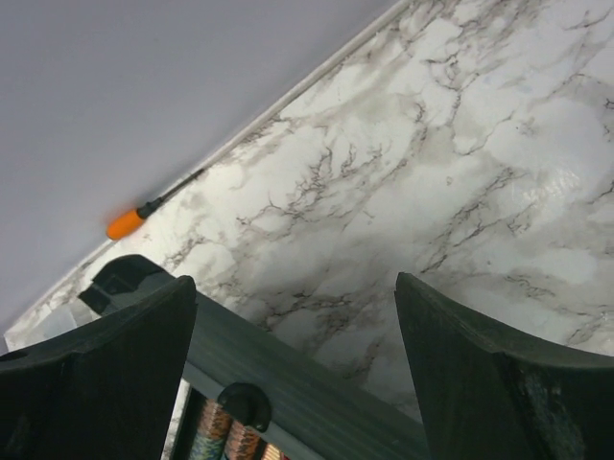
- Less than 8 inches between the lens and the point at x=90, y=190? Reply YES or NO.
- NO
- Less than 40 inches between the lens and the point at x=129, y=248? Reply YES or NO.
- YES
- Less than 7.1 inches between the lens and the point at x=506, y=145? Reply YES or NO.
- NO
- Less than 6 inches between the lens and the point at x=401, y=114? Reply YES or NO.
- NO
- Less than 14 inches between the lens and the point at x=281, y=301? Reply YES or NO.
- NO
